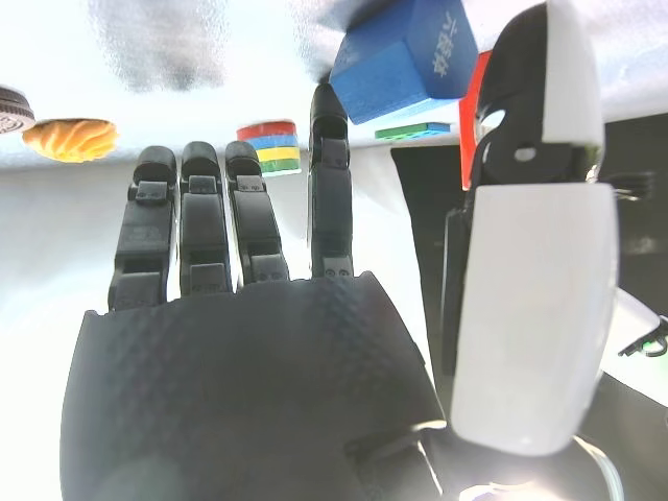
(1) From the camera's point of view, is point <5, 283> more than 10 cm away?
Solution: yes
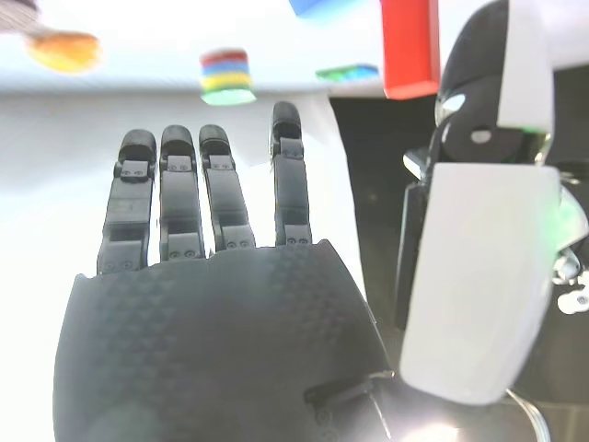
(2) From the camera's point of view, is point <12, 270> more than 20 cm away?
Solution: yes
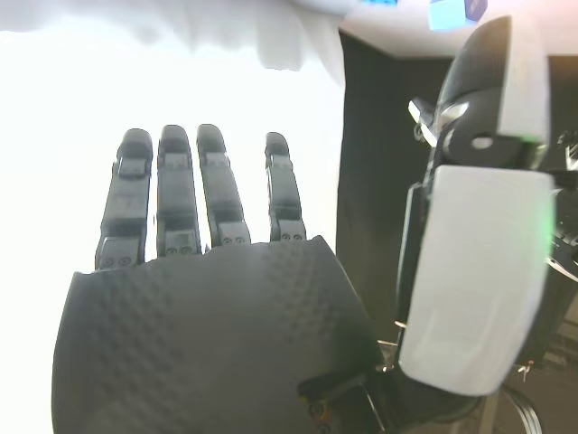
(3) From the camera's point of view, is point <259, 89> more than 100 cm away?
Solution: no
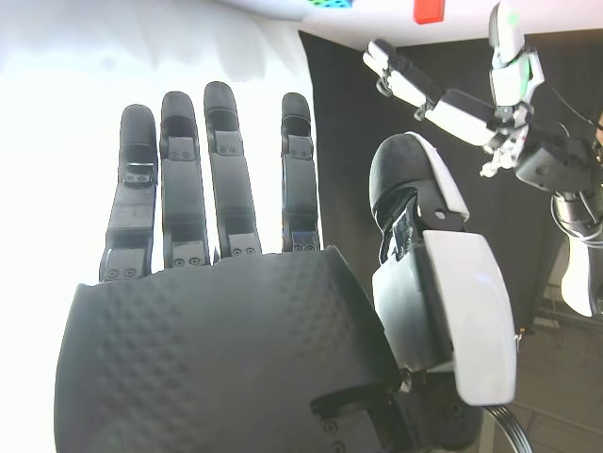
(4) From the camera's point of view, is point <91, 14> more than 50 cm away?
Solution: no
